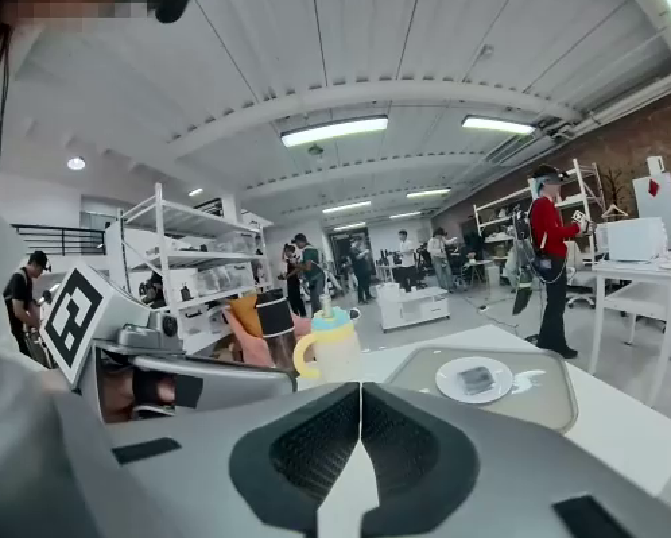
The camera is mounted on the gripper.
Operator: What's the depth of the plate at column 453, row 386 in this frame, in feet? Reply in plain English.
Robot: Somewhere near 1.1 feet.
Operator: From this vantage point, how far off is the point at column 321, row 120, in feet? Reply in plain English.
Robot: Approximately 7.7 feet.
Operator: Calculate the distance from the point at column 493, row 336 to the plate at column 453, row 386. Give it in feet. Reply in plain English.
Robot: It comes to 0.9 feet.
